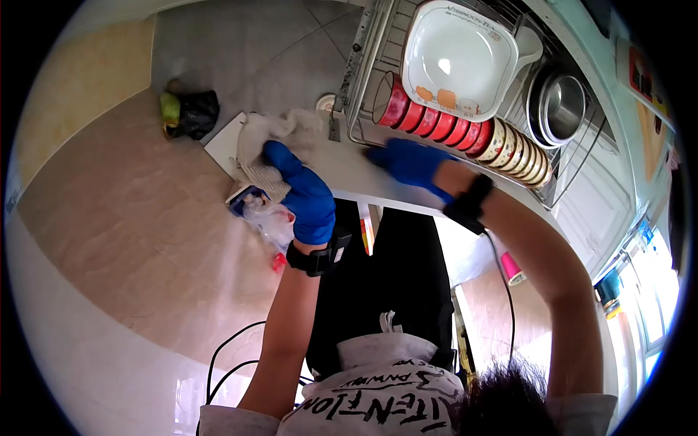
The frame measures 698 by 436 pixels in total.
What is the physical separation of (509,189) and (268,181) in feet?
1.93

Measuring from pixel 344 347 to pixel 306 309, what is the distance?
4.25 inches

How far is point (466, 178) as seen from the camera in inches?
8.65

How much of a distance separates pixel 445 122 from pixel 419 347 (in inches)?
16.29

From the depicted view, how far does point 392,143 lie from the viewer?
31.3 centimetres

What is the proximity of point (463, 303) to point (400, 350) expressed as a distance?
6.667ft

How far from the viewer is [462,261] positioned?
6.035 ft

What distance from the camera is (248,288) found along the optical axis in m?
0.86

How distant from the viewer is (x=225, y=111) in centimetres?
78.8

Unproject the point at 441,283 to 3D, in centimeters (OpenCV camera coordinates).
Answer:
(19.7, 12.9, 41.9)

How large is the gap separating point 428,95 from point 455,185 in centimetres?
17.4

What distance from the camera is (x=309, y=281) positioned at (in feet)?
0.89

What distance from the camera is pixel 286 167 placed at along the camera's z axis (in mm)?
188

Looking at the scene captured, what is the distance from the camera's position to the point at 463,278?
1949 millimetres

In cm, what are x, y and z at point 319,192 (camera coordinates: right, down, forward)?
(-2.5, -2.7, 21.6)

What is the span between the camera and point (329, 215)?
0.811 ft

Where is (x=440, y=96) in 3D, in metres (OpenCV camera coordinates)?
(0.155, -0.202, 0.299)
